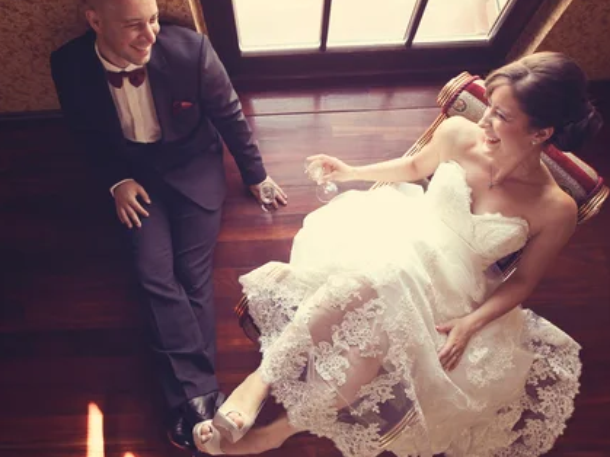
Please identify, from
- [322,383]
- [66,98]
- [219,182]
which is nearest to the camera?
[322,383]

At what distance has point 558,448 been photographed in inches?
87.3

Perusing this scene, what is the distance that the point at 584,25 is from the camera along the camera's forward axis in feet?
7.75

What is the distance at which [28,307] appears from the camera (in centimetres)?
240

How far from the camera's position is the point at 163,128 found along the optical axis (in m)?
2.11

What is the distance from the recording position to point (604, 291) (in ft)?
8.05

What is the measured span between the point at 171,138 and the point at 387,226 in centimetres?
85

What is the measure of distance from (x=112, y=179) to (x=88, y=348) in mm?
669

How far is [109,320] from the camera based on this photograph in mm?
2375

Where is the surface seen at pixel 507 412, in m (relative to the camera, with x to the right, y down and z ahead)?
(0.65, 0.59, 1.94)

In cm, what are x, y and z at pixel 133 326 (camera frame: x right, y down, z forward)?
(-67, 38, 236)

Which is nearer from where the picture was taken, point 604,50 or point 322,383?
point 322,383

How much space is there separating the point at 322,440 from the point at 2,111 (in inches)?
76.8

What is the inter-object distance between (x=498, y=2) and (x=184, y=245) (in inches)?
64.6

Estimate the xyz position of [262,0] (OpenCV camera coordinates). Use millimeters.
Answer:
(-167, -905, 2362)

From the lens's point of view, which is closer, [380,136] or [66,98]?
[66,98]

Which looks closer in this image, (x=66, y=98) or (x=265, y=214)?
(x=66, y=98)

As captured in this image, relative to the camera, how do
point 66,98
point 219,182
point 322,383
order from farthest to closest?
point 219,182
point 66,98
point 322,383

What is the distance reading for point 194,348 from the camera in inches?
83.8

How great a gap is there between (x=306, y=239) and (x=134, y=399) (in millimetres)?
942

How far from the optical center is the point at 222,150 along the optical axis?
244cm

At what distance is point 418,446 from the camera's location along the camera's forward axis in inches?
74.0

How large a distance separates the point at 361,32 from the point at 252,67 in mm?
506
